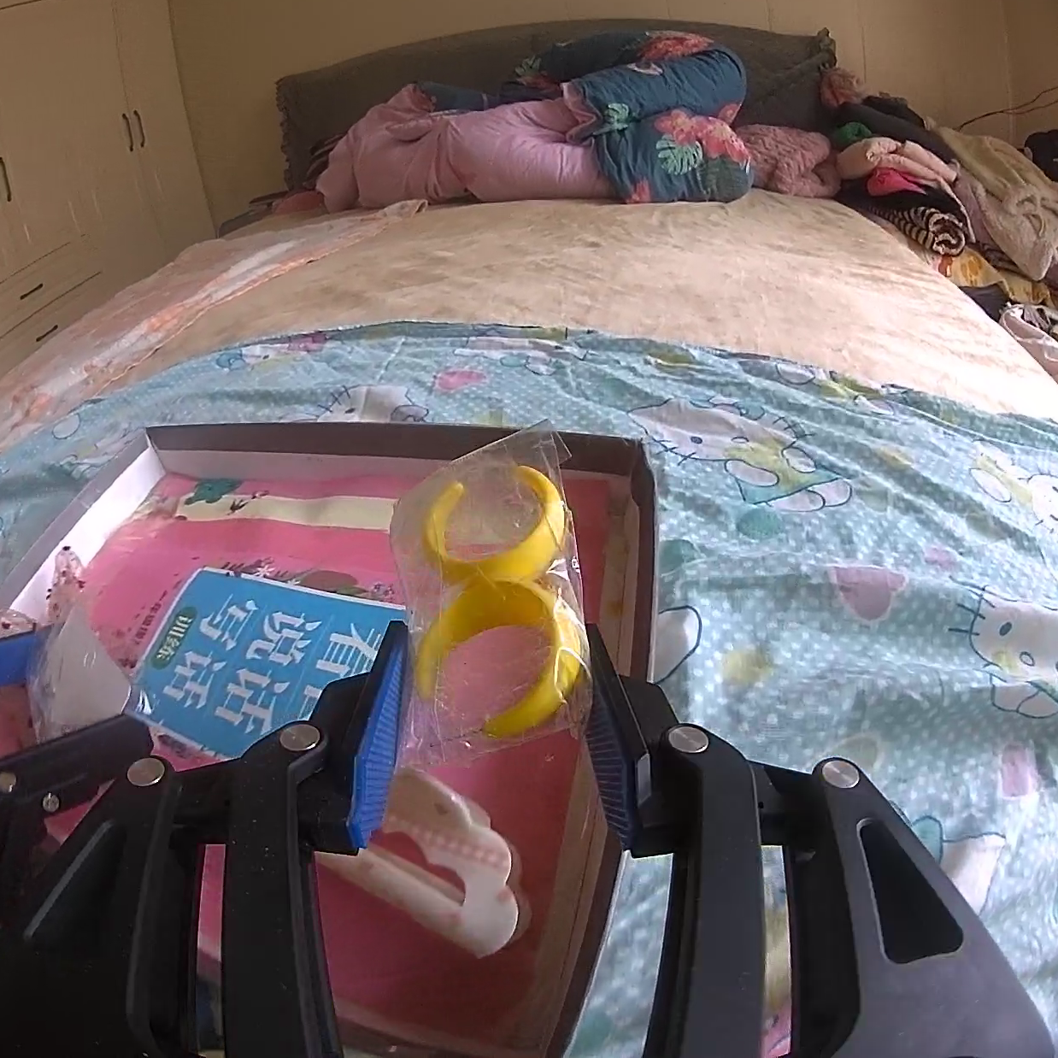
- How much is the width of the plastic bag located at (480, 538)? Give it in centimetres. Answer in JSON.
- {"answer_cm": 4.2}
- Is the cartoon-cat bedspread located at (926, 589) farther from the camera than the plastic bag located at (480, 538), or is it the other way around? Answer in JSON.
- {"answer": "cartoon-cat bedspread"}
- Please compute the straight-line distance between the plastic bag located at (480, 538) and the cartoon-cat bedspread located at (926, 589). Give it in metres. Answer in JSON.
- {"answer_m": 0.185}
